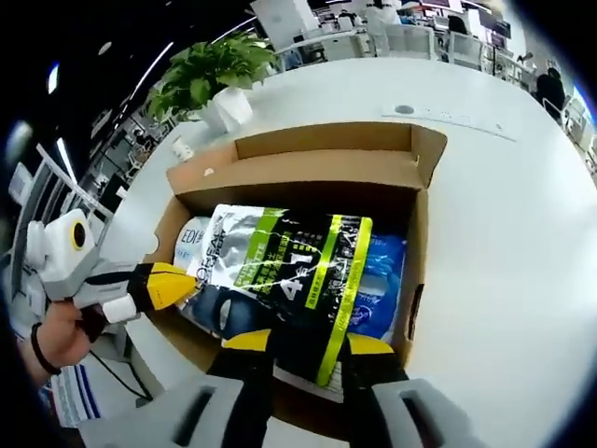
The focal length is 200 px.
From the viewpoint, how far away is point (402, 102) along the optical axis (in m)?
0.294

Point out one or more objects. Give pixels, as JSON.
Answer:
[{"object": "open shoe box", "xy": [327, 159]}]

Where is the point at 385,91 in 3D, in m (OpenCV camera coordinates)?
(0.185, -0.353, 0.334)

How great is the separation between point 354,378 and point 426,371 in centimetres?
12.0

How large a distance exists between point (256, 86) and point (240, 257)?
3.216ft

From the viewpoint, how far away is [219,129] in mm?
471

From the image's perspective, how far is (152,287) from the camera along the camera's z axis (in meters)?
0.119

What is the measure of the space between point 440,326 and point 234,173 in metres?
0.289

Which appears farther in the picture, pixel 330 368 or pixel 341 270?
pixel 341 270

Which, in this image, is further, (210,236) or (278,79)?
(278,79)

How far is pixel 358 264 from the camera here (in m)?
0.120

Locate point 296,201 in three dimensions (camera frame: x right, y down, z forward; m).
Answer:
(-0.009, -0.033, 0.161)

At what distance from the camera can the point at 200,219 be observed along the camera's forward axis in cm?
21.8

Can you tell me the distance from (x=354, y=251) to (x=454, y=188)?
0.177 metres

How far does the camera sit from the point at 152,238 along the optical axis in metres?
0.379

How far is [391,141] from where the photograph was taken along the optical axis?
0.708 ft

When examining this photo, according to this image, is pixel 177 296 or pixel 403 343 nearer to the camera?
pixel 403 343

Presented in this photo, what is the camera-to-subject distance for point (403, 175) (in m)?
0.129
